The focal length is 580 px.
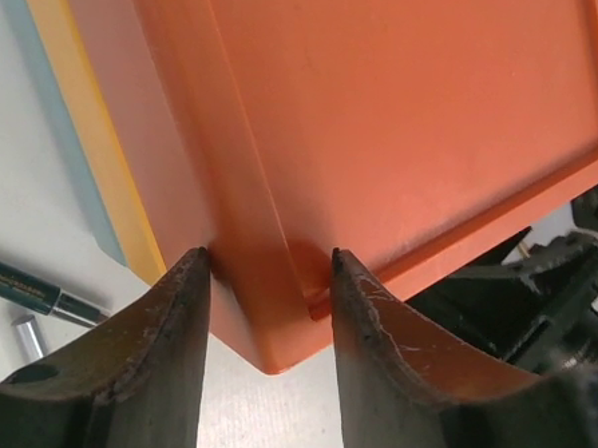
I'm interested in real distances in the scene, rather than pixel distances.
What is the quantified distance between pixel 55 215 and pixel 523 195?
0.245m

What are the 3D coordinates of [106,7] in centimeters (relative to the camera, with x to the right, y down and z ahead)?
(-4.7, -5.2, 13.4)

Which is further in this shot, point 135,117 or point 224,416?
point 224,416

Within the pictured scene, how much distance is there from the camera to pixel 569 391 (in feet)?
0.116

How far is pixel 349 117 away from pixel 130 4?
0.206 feet

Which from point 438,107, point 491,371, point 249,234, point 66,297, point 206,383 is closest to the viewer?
point 491,371

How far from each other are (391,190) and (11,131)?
23.0cm

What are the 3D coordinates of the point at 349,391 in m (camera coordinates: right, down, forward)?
(0.009, 0.030, 0.107)

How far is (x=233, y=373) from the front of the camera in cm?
38.6

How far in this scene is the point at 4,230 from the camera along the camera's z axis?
0.305m

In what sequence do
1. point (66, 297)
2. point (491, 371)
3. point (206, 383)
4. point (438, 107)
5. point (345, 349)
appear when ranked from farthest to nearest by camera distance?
1. point (206, 383)
2. point (66, 297)
3. point (438, 107)
4. point (345, 349)
5. point (491, 371)

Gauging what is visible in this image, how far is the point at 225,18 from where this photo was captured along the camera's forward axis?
0.435 ft

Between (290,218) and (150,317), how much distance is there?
0.191 ft

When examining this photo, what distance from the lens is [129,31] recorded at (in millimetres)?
128

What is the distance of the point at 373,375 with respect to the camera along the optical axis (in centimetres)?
8.3

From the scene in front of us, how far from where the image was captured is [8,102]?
0.298 m

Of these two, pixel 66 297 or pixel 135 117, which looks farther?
pixel 66 297

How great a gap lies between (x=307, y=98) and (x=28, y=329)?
0.238 m

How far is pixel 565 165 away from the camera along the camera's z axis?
0.202 meters

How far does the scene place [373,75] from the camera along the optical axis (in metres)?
0.156

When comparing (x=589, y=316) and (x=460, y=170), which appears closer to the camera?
(x=460, y=170)

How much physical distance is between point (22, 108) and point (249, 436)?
25.5 cm

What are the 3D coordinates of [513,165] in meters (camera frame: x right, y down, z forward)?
(0.070, -0.019, 0.189)
